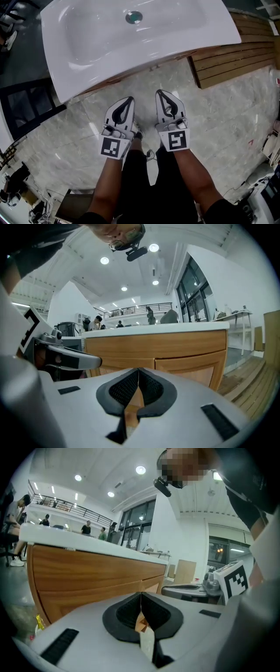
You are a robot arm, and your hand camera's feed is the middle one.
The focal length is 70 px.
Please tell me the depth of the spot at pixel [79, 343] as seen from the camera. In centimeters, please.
71.1

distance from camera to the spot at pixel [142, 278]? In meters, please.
4.400

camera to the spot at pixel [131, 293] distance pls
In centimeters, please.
600.7

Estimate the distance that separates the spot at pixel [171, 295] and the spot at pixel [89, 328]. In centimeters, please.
690.2

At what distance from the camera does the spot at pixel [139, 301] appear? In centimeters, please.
617.0

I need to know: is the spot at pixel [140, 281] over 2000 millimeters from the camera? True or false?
true

